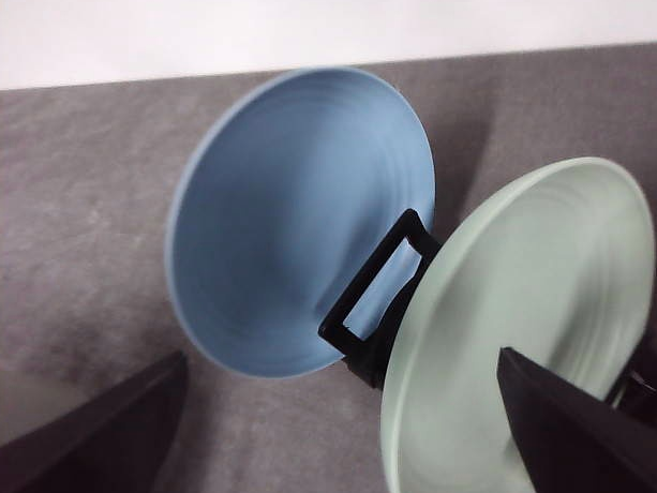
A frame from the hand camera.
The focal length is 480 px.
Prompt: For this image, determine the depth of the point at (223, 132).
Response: 25.1 centimeters.

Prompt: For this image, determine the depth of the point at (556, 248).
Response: 25.1 centimeters.

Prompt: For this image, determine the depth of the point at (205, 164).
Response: 25.2 centimeters.

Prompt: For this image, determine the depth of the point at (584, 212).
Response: 24.3 centimeters.

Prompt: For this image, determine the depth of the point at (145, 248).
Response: 50.8 centimeters.

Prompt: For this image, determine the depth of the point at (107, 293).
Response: 49.7 centimeters.

